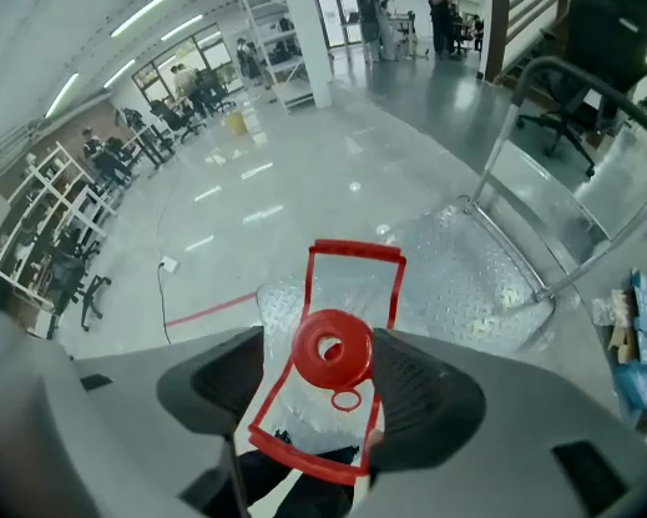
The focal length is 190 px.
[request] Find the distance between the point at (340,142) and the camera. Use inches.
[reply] 58.2
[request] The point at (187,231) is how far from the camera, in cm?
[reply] 136.5
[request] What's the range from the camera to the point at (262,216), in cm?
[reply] 123.5
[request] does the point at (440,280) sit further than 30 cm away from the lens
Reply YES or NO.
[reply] YES
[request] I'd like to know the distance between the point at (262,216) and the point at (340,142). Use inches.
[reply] 38.1
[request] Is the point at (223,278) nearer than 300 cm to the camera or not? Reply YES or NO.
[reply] YES
